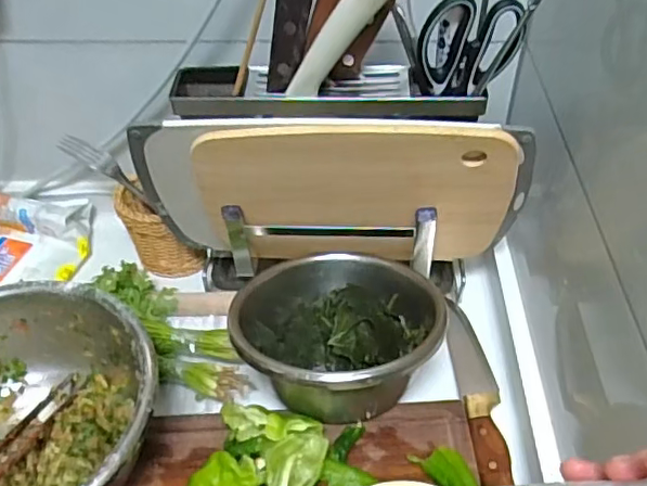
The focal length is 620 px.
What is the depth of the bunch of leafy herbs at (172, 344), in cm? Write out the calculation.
Edge pixels: (128, 262), (226, 401)
Physical size: about 17.6 cm
Size in pixels = sqrt((226 - 128)^2 + (401 - 262)^2) = 170 px
Distance from the camera = focal length * physical size / size in pixels = 620 * 17.6 / 170 = 64.2 cm
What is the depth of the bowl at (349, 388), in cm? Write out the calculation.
Edge pixels: (226, 326), (446, 326)
Physical size: about 20.9 cm
Size in pixels = 446 - 226 = 220 px
Distance from the camera = focal length * physical size / size in pixels = 620 * 20.9 / 220 = 58.9 cm
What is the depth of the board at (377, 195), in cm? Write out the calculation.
Edge pixels: (198, 189), (517, 189)
Physical size: about 29.7 cm
Size in pixels = 517 - 198 = 319 px
Distance from the camera = focal length * physical size / size in pixels = 620 * 29.7 / 319 = 57.7 cm
